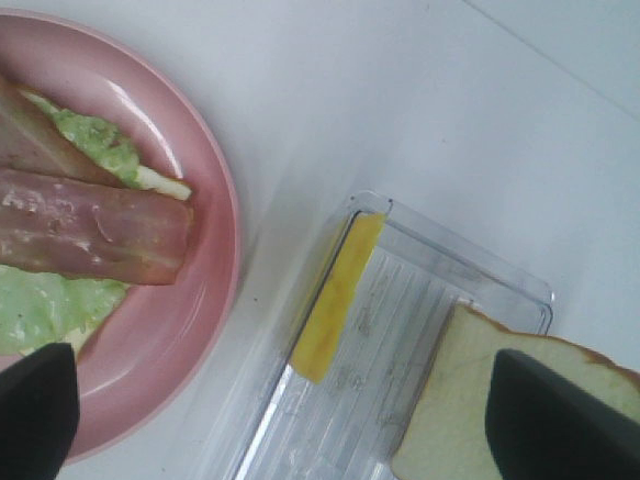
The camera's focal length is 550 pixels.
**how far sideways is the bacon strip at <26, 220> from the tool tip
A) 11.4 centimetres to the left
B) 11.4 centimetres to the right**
A

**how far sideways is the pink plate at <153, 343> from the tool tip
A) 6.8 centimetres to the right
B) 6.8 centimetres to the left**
B

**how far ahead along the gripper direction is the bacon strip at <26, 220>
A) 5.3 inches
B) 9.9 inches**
A

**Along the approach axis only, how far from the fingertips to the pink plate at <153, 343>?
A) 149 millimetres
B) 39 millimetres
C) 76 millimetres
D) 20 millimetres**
A

